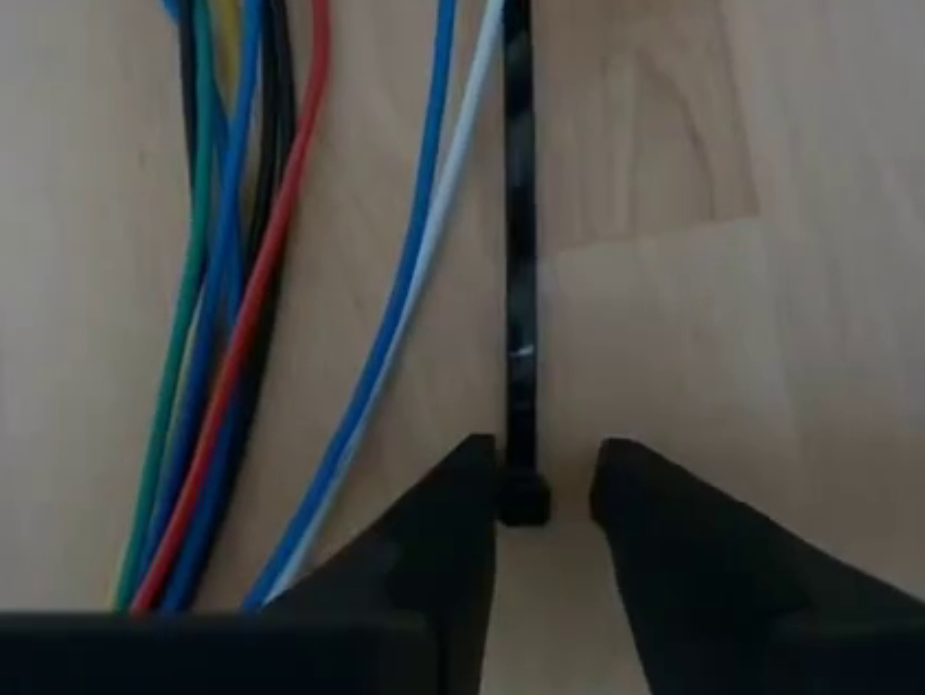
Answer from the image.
- EE-frame delta to the thin black plastic ziptie at (524, 496): 0.6 centimeters left; 0.0 centimeters down; 0.8 centimeters back.
